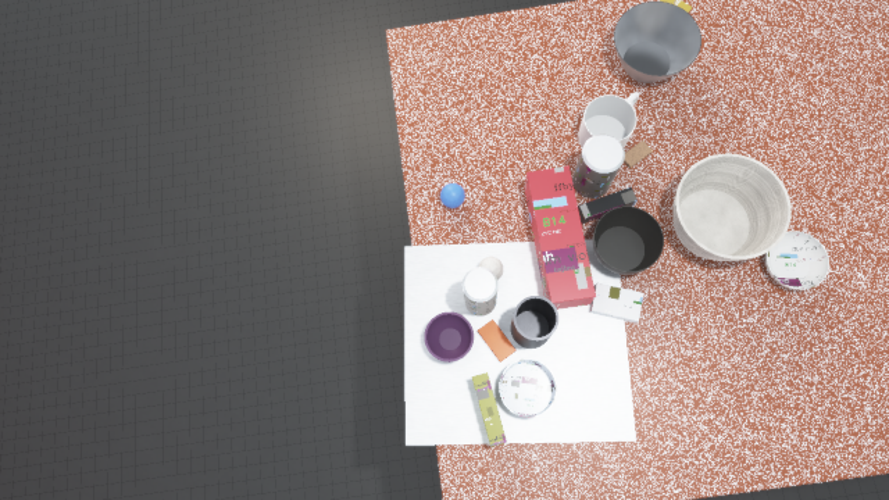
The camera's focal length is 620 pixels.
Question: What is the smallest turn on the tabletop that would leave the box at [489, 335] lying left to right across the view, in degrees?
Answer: 54

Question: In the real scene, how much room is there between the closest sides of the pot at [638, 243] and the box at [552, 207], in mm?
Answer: 16

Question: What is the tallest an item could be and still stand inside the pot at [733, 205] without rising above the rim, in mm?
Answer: 89

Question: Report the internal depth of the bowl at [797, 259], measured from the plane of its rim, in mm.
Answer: 26

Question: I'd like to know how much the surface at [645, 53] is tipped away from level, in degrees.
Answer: 0

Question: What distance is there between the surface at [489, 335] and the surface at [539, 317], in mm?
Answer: 88

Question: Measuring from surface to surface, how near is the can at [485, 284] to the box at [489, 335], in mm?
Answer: 11

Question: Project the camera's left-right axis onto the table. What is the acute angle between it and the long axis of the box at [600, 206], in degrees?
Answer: 19

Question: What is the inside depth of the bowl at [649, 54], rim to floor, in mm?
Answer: 73

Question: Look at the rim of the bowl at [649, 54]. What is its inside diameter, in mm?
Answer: 144

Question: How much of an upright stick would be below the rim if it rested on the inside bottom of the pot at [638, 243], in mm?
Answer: 59

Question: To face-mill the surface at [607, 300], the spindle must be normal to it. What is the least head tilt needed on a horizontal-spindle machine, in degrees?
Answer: 90

